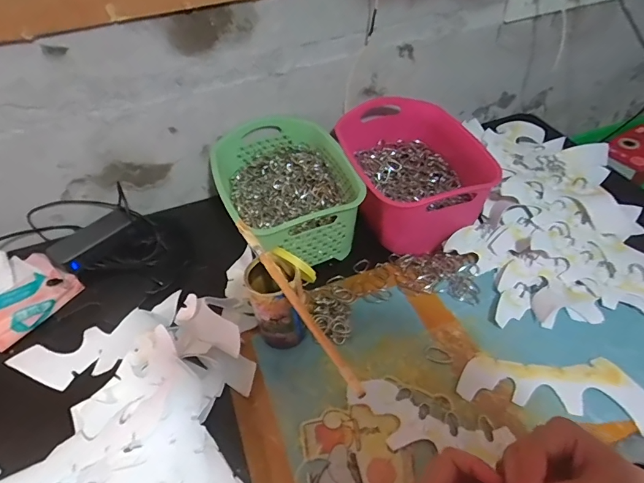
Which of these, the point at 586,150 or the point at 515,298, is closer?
the point at 515,298

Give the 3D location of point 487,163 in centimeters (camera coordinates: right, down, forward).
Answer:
(25.5, -11.9, 64.2)

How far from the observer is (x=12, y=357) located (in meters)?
0.56

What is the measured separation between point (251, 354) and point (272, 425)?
9.9 centimetres

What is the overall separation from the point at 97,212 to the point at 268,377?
0.45 meters

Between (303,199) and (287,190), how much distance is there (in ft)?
0.11

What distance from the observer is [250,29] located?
623 mm

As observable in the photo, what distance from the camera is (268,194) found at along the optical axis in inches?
27.99

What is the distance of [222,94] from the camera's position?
2.232 feet

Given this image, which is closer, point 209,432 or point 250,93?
point 209,432

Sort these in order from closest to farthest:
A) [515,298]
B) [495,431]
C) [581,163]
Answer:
[495,431], [515,298], [581,163]

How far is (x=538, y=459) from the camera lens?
1.021 ft

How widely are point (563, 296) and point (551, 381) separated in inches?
5.15

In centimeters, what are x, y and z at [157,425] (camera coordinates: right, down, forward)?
(-17.8, 20.0, 45.3)

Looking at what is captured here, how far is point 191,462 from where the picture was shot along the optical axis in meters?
0.44

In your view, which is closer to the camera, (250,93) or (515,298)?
(515,298)

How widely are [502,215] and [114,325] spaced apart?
61.2cm

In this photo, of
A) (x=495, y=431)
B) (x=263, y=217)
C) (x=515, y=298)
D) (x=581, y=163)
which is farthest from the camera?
(x=581, y=163)

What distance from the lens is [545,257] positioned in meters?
0.60

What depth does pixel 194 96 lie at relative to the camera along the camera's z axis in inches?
26.12

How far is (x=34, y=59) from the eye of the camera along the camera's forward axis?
552 millimetres

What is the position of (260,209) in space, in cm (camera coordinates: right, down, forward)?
(-10.0, -5.1, 67.9)

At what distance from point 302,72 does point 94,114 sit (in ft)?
1.09
